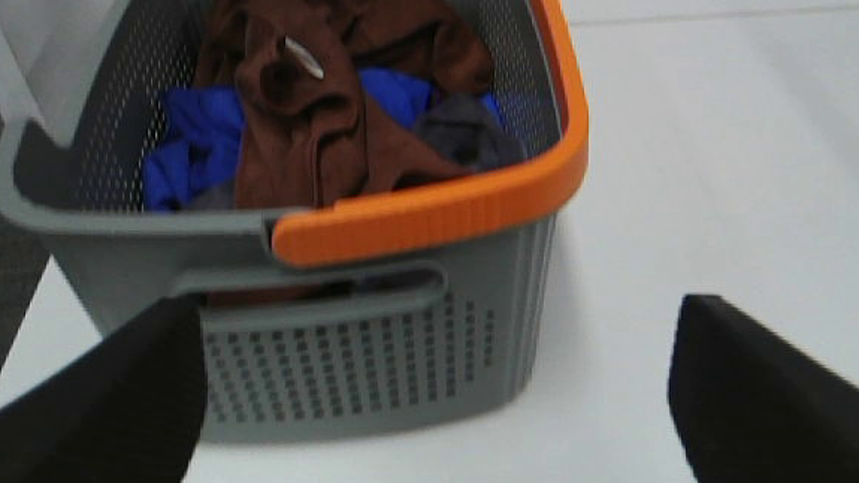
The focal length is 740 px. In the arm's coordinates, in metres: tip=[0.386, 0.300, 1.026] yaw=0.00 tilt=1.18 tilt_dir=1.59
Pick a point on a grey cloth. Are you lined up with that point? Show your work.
Grey cloth: at (457, 127)
Where the gripper would land if lowered vertically: below the picture
Gap right in the picture ≈ 0.010 m
Gap up in the picture ≈ 0.324 m
Picture right, in the arm's axes = (cos(yaw), sin(yaw)) = (cos(0.00), sin(0.00)) = (1.000, 0.000)
Picture up, in the arm's axes = (-sin(yaw), cos(yaw)) = (0.000, 1.000)
Move = gap right × picture right + gap up × picture up = 0.010 × (1.000, 0.000) + 0.324 × (0.000, 1.000) = (0.010, 0.324) m
Target = tip + move = (0.386, 0.300) + (0.010, 0.324) = (0.396, 0.624) m
Distance to move = √(0.010² + 0.324²) = 0.324 m
Lined up (within 0.02 m)? 0.324 ≥ 0.02, so no
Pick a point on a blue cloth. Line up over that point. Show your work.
Blue cloth: at (197, 154)
Where the gripper would land if lowered vertically: below the picture
Gap right in the picture ≈ -0.163 m
Gap up in the picture ≈ 0.292 m
Picture right, in the arm's axes = (cos(yaw), sin(yaw)) = (cos(0.00), sin(0.00)) = (1.000, 0.000)
Picture up, in the arm's axes = (-sin(yaw), cos(yaw)) = (0.000, 1.000)
Move = gap right × picture right + gap up × picture up = -0.163 × (1.000, 0.000) + 0.292 × (0.000, 1.000) = (-0.163, 0.292) m
Target = tip + move = (0.386, 0.300) + (-0.163, 0.292) = (0.223, 0.592) m
Distance to move = √((-0.163)² + 0.292²) = 0.334 m
Already lined up (within 0.02 m)? 0.334 ≥ 0.02, so no
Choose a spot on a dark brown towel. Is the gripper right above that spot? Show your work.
Dark brown towel: at (321, 144)
Where the gripper would land if lowered vertically: below the picture
Gap right in the picture ≈ -0.072 m
Gap up in the picture ≈ 0.259 m
Picture right, in the arm's axes = (cos(yaw), sin(yaw)) = (cos(0.00), sin(0.00)) = (1.000, 0.000)
Picture up, in the arm's axes = (-sin(yaw), cos(yaw)) = (0.000, 1.000)
Move = gap right × picture right + gap up × picture up = -0.072 × (1.000, 0.000) + 0.259 × (0.000, 1.000) = (-0.072, 0.259) m
Target = tip + move = (0.386, 0.300) + (-0.072, 0.259) = (0.314, 0.559) m
Distance to move = √((-0.072)² + 0.259²) = 0.269 m
Lined up (within 0.02 m)? 0.269 ≥ 0.02, so no
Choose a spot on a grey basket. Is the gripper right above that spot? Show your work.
Grey basket: at (436, 346)
Where the gripper would land if lowered vertically: below the picture
Gap right in the picture ≈ -0.005 m
Gap up in the picture ≈ 0.140 m
Picture right, in the arm's axes = (cos(yaw), sin(yaw)) = (cos(0.00), sin(0.00)) = (1.000, 0.000)
Picture up, in the arm's axes = (-sin(yaw), cos(yaw)) = (0.000, 1.000)
Move = gap right × picture right + gap up × picture up = -0.005 × (1.000, 0.000) + 0.140 × (0.000, 1.000) = (-0.005, 0.140) m
Target = tip + move = (0.386, 0.300) + (-0.005, 0.140) = (0.381, 0.440) m
Distance to move = √((-0.005)² + 0.140²) = 0.140 m
Lined up (within 0.02 m)? 0.140 ≥ 0.02, so no
